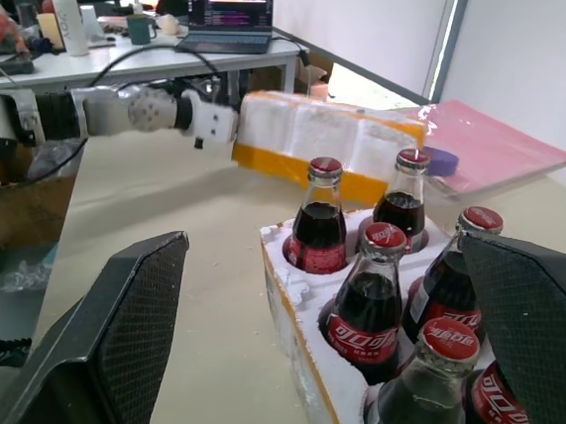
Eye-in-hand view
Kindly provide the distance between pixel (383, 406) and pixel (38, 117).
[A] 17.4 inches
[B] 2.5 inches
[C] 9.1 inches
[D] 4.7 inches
[A] 17.4 inches
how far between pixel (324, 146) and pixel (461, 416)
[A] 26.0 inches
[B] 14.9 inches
[B] 14.9 inches
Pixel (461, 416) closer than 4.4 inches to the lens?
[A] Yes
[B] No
[B] No
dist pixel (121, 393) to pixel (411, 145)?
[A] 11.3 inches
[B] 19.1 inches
[B] 19.1 inches
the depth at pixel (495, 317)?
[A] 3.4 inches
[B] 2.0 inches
[A] 3.4 inches
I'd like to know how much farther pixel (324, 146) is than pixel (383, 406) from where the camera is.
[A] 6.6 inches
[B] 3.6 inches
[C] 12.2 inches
[C] 12.2 inches
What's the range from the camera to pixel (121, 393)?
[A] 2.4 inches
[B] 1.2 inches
[A] 2.4 inches
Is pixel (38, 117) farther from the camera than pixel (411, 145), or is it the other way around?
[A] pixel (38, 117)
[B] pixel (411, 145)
[B] pixel (411, 145)
